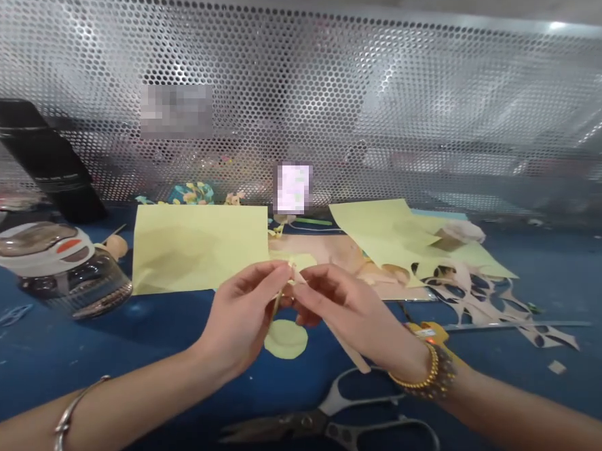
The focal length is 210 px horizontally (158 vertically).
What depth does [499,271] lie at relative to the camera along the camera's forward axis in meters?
0.467

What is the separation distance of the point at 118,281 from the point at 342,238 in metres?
0.447

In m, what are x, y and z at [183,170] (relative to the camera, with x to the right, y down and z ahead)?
(-0.299, -0.187, 0.510)

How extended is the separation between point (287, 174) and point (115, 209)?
474mm

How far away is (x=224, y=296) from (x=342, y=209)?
0.432 metres

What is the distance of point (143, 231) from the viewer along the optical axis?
1.095ft

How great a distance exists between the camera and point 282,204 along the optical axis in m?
0.521

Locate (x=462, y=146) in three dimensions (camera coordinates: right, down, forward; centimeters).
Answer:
(36.1, -23.9, 52.4)

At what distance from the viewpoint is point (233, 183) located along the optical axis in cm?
51.6

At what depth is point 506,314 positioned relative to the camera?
38.7 centimetres

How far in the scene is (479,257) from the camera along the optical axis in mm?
495

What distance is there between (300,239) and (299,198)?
0.129 metres

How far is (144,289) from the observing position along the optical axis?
31.8 centimetres

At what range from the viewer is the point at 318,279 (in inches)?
9.06

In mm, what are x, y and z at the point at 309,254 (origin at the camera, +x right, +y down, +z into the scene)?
(15, 78, 448)

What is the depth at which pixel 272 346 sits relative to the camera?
0.277 metres

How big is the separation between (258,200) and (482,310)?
0.499 metres
